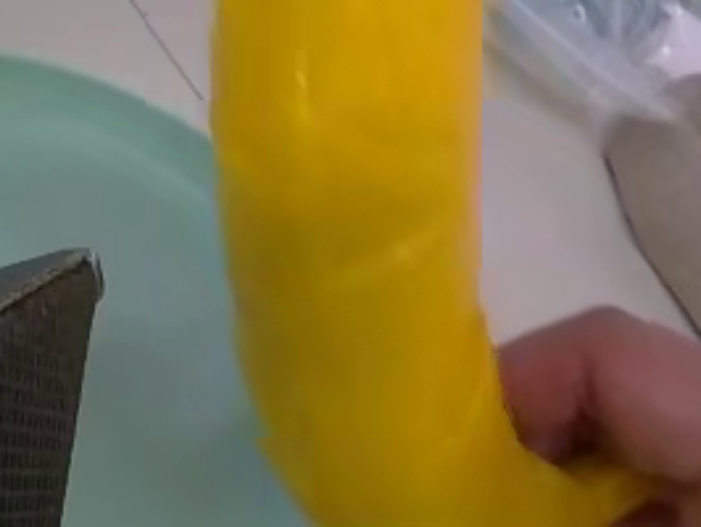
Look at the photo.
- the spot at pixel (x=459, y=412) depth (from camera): 146 mm
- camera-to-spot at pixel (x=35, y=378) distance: 84 mm
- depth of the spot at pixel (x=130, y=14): 441 mm
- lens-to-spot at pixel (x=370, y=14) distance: 112 mm
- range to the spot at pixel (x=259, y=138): 117 mm
